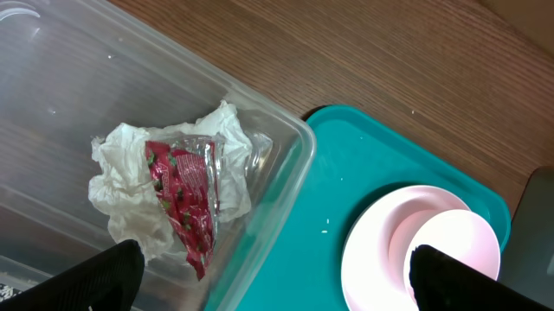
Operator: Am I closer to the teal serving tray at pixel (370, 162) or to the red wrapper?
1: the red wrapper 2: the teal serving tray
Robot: 1
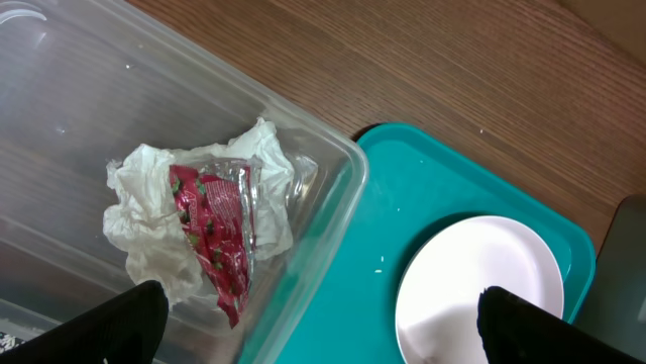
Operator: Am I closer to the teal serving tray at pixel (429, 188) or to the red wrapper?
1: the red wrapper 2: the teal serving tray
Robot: 1
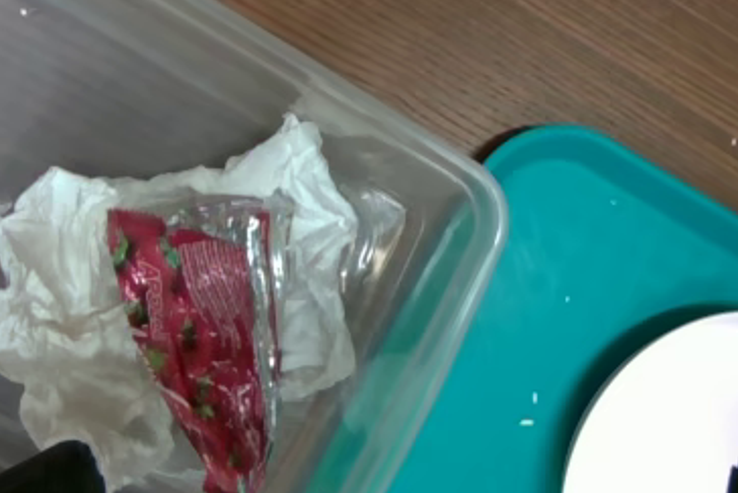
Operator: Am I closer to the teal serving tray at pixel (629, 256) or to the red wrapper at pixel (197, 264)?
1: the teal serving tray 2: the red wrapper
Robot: 2
